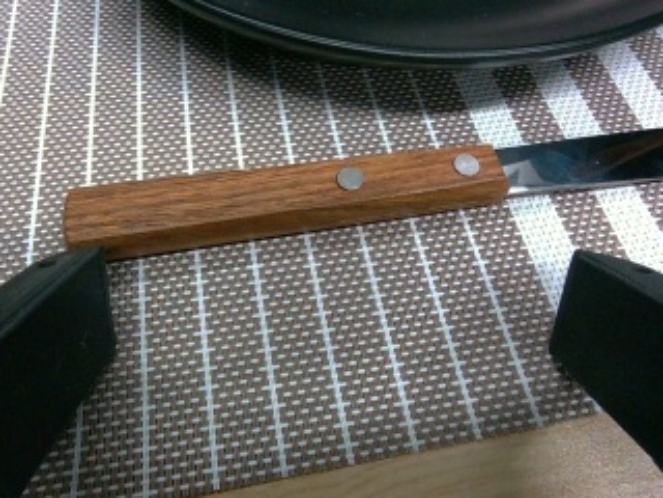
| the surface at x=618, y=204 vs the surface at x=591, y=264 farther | the surface at x=618, y=204 |
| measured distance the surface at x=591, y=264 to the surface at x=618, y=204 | 5 centimetres |
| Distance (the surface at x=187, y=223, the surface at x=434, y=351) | 6 centimetres |
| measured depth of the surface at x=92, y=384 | 8 centimetres |
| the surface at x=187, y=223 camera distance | 9 centimetres |
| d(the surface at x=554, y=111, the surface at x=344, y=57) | 7 centimetres |
